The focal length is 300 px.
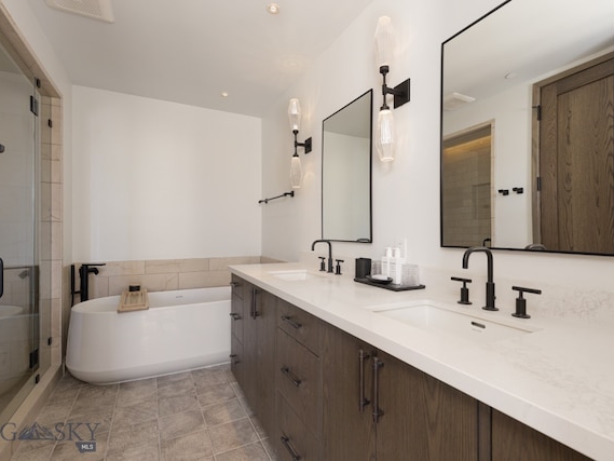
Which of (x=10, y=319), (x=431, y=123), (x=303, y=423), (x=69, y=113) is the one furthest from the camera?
(x=69, y=113)

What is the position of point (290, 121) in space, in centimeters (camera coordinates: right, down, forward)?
(-14, -95, 265)

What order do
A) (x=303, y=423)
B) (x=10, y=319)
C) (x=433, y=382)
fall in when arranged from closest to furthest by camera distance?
(x=433, y=382) → (x=303, y=423) → (x=10, y=319)

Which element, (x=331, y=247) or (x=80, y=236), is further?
(x=80, y=236)

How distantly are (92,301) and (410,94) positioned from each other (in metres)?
3.02

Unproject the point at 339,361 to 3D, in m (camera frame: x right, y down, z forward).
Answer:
(0.11, 0.43, 1.01)

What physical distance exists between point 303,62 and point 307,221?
1.30 meters

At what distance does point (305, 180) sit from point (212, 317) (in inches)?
56.3

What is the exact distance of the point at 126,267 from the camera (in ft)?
10.2

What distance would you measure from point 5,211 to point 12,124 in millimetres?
547

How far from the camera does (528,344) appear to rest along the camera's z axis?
0.72m

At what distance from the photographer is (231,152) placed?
3621 millimetres

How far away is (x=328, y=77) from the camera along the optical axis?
228 cm

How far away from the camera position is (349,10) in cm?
188

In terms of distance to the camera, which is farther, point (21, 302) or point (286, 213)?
point (286, 213)

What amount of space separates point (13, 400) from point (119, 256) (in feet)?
4.80

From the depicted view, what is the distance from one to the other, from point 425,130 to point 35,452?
2652 millimetres

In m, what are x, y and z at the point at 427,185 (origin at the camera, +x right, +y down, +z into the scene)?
(0.59, -0.22, 1.46)

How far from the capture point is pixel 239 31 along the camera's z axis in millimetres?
2096

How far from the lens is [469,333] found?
3.48 feet

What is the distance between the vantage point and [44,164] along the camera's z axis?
8.00 feet

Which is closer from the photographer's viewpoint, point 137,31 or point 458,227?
point 458,227

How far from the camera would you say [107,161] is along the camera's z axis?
3067 millimetres
